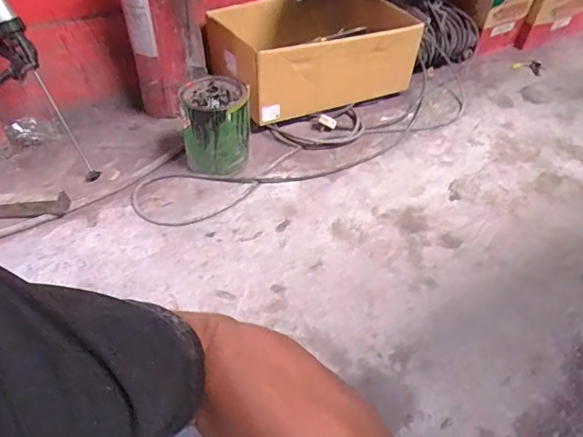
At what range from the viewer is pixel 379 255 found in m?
1.01

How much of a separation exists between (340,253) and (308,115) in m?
0.50

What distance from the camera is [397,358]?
2.720 feet

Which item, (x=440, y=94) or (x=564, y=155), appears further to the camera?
(x=440, y=94)

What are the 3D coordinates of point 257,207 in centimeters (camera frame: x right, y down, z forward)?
(-7.9, -2.4, 109.4)

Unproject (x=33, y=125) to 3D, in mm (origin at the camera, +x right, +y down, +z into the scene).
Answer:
(-649, -232, 1182)

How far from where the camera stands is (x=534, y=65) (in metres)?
1.62

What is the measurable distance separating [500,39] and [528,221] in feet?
2.81

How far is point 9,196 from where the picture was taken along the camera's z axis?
1032 millimetres

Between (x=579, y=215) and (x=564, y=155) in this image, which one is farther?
(x=564, y=155)

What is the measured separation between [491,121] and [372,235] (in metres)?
0.61

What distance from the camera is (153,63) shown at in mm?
1203

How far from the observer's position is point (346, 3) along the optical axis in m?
1.42

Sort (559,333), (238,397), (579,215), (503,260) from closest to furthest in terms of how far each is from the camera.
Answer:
(238,397) → (559,333) → (503,260) → (579,215)

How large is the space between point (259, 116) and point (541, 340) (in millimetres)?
833

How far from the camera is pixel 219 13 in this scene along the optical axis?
1.35m

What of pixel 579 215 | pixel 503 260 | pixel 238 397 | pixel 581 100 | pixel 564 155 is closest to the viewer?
pixel 238 397

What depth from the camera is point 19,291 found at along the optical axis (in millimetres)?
212

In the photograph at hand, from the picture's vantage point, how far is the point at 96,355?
22.7 cm

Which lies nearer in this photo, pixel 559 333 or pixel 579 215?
pixel 559 333

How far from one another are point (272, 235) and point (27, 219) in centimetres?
54.8

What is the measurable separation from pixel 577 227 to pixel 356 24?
0.88 m

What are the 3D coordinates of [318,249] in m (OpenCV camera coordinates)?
(0.058, 0.067, 1.009)
